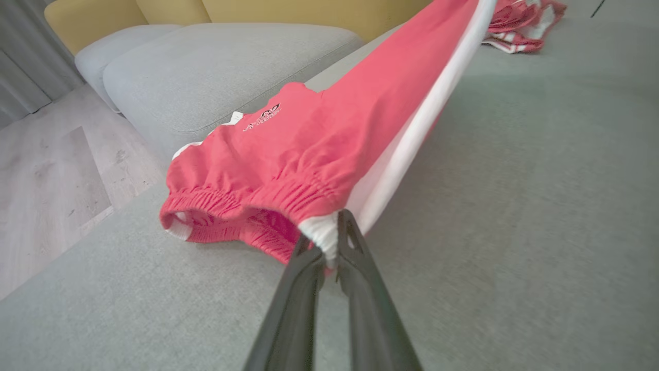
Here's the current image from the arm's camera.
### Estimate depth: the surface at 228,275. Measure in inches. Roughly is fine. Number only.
7

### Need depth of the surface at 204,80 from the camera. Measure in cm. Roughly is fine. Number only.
56

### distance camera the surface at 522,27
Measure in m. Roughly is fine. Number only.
0.32

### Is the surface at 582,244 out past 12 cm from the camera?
Yes

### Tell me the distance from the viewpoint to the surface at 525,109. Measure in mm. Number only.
246

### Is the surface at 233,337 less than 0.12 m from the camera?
No

